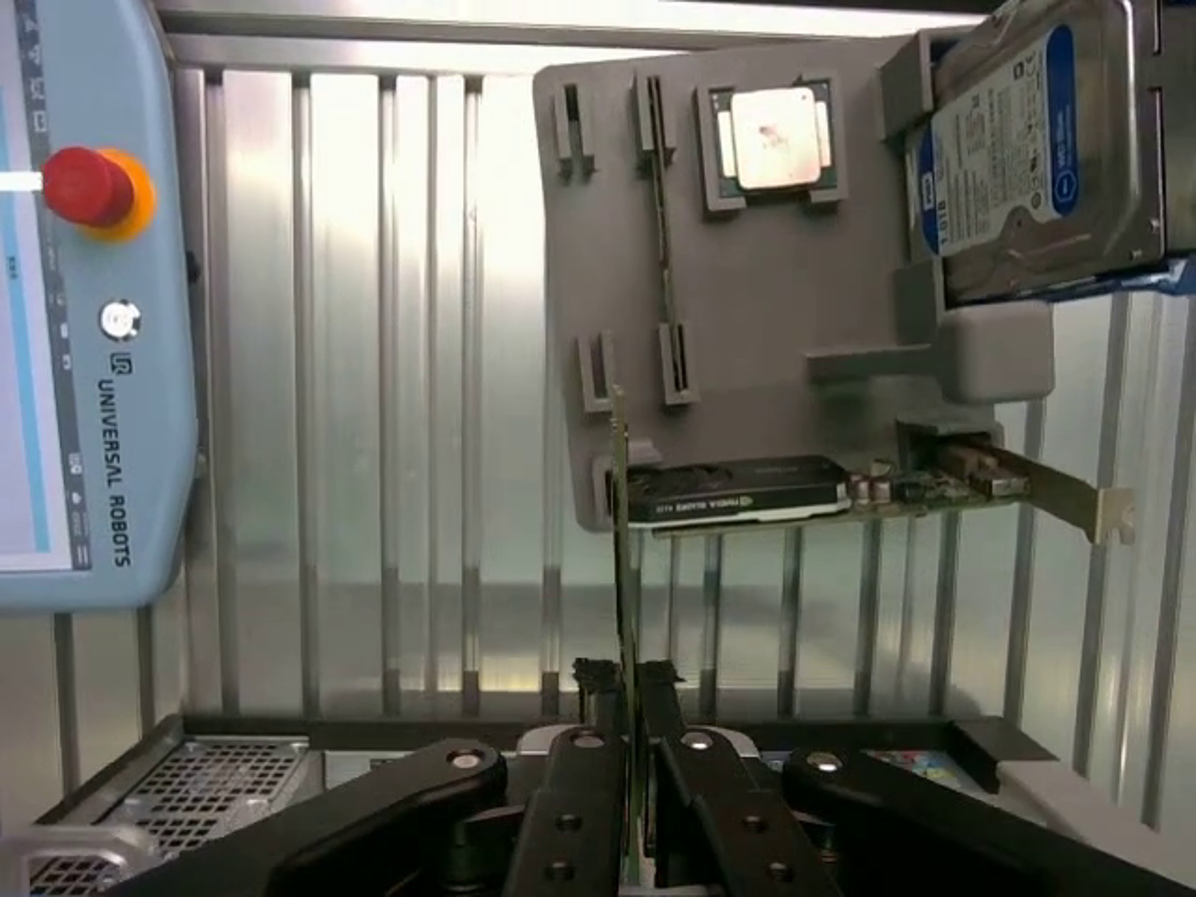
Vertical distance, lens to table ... 358 millimetres
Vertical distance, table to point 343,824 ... 277 millimetres
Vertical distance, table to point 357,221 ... 0 millimetres
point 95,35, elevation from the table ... 42 millimetres
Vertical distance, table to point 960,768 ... 36 millimetres
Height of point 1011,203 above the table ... 94 millimetres
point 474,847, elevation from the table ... 265 millimetres
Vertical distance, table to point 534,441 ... 0 millimetres
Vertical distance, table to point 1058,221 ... 118 millimetres
